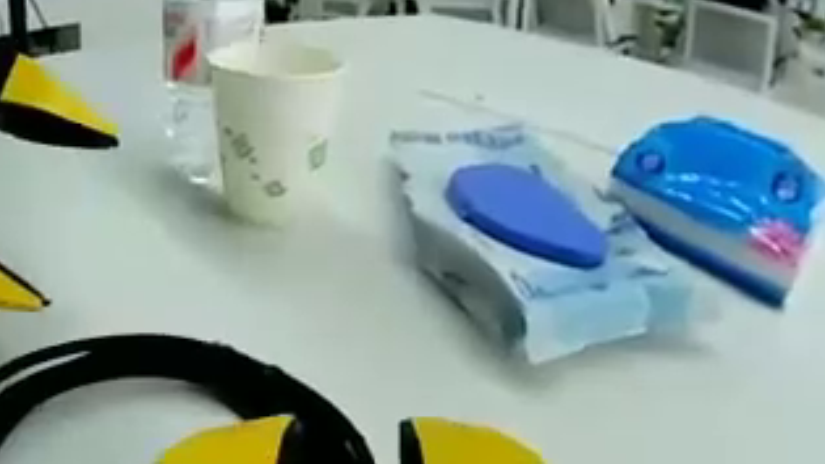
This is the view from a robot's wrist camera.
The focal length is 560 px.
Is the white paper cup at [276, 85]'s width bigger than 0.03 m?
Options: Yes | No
Yes
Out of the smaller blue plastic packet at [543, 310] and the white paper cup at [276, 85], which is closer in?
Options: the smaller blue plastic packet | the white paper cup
the smaller blue plastic packet
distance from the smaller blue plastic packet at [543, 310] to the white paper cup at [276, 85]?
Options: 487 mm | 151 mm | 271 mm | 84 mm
151 mm
